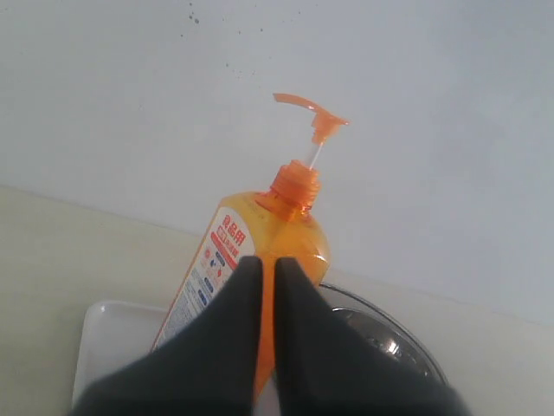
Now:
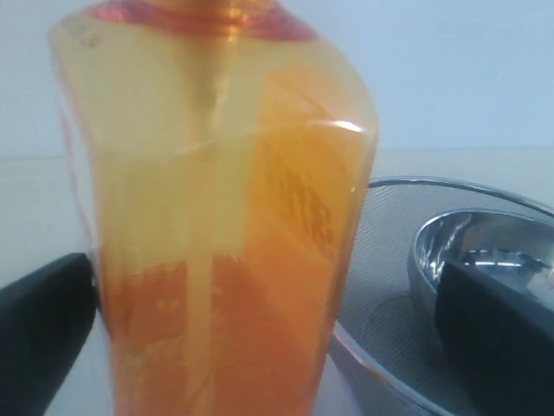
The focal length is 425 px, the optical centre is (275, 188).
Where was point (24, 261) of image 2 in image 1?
[79, 275]
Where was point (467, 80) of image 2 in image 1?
[366, 231]
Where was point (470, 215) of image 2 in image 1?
[353, 312]
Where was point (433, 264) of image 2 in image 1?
hidden
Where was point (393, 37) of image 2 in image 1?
[330, 194]
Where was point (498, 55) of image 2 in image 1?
[386, 222]
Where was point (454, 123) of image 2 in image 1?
[353, 256]
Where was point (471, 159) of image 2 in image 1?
[359, 283]
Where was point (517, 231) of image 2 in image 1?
[375, 327]
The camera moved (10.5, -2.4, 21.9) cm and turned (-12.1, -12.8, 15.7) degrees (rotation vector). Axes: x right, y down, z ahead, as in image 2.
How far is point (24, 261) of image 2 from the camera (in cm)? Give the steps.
In image 1: (79, 275)
Lens distortion: small
Without the rotation = (79, 275) rotated by (12.1, 12.8, -15.7) degrees = (204, 215)
Parallax in x = 204 - 24 = 180 px
Pixels from centre = 204 - 275 = -71 px
Depth = (focal length * move right - pixels from centre * move ahead) / parallax = (425 * 10.5 - (-71) * 21.9) / 180 = (4462.5 - (-1554.9)) / 180 = 6017.4 / 180 = 33.4 cm
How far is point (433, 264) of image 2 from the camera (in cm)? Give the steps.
In image 1: hidden, so can't triangulate
Estimated depth ≈ 28.5 cm
